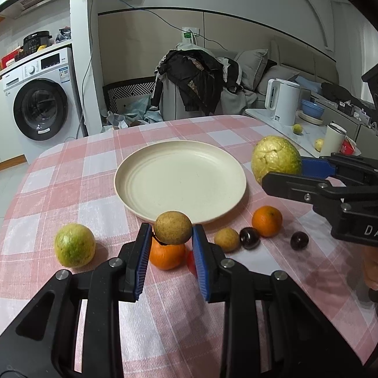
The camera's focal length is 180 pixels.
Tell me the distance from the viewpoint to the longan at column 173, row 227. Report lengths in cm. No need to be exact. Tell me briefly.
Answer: Roughly 11 centimeters.
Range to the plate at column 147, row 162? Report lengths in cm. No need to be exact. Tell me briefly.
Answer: That's 32 centimeters.
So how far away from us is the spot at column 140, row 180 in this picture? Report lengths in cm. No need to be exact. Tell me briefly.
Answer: 28 centimeters.
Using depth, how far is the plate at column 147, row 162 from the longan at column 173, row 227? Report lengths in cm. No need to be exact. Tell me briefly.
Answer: Around 23 centimeters, point to point.
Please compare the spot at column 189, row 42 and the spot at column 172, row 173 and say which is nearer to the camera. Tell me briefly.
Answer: Going with the spot at column 172, row 173.
